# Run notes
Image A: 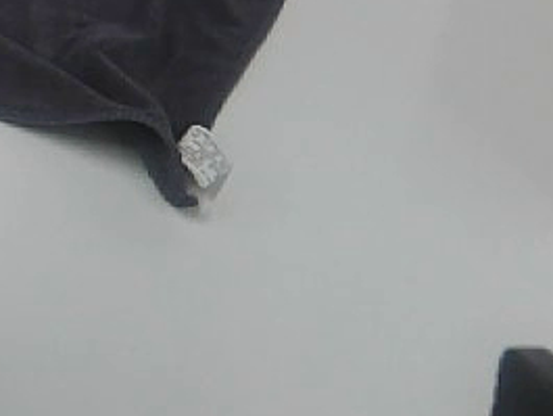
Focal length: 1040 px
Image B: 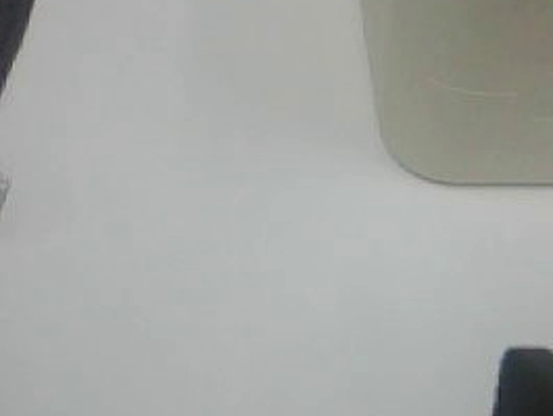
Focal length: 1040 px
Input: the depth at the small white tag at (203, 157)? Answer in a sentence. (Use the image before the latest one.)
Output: It's roughly 0.458 meters from the lens.
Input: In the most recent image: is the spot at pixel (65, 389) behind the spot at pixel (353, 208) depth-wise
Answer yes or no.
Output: no
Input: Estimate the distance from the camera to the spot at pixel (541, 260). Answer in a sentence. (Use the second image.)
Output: Its depth is about 0.447 meters.
